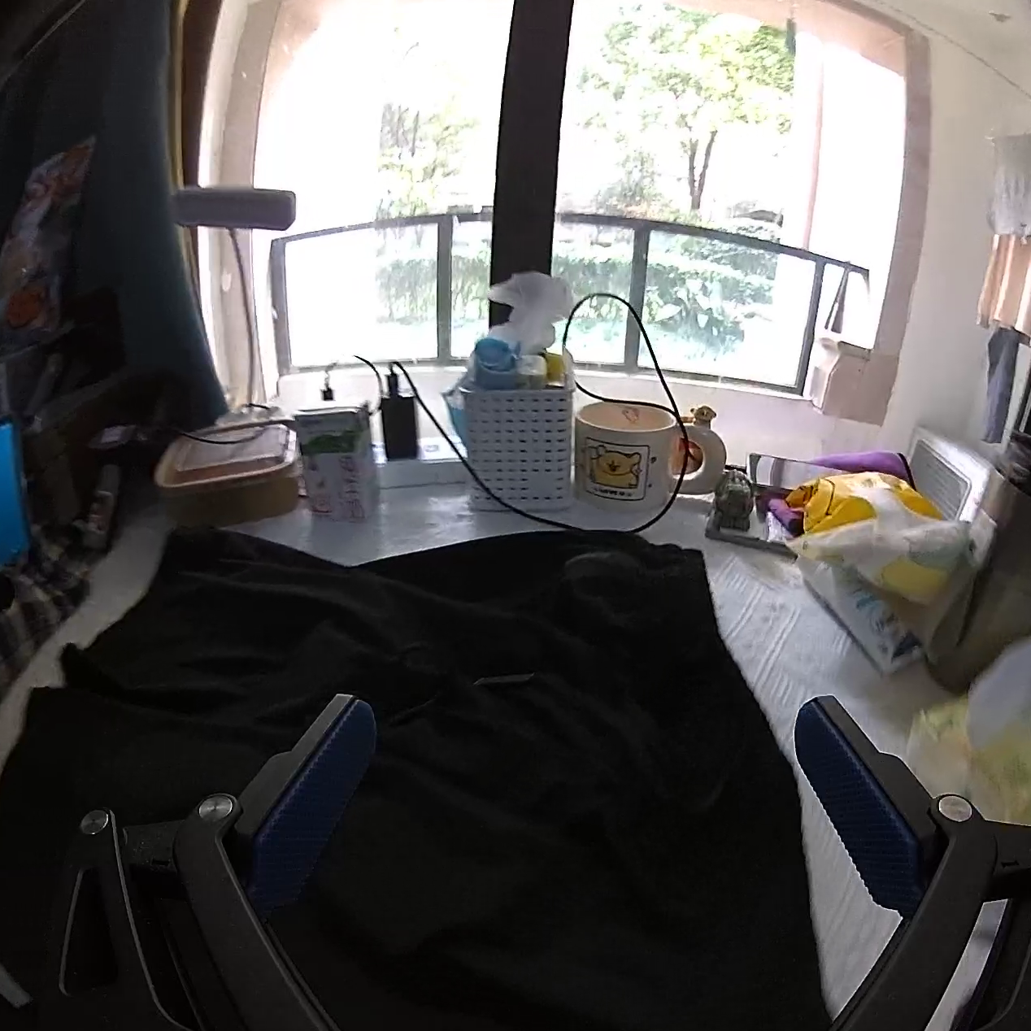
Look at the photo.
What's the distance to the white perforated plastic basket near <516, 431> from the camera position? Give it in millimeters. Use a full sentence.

Seen from the camera, the white perforated plastic basket near <516, 431> lies at a depth of 411 millimeters.

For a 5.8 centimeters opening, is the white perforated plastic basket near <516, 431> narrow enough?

No.

